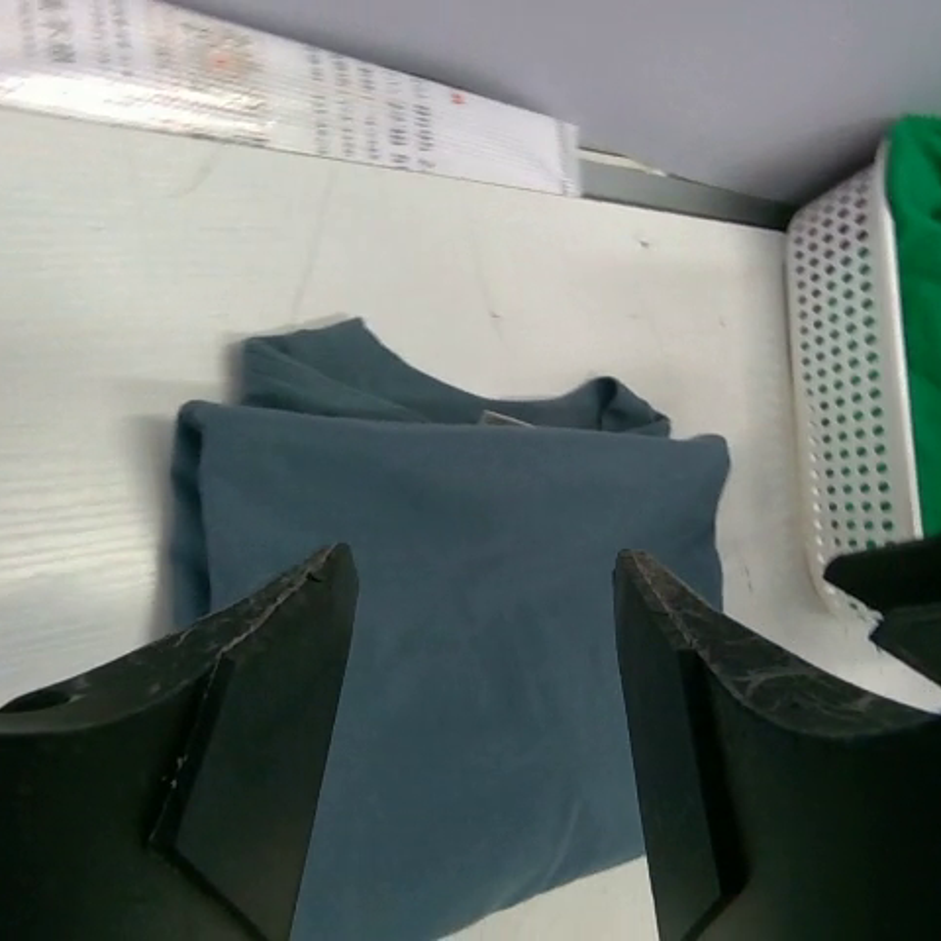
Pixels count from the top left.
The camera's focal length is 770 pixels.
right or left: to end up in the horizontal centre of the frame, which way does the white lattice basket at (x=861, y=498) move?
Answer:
Left
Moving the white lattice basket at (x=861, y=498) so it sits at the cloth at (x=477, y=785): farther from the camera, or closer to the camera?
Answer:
Closer
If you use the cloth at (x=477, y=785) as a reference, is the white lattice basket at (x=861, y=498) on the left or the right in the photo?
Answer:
Right
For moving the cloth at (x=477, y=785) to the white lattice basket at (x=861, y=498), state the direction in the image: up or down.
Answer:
Up
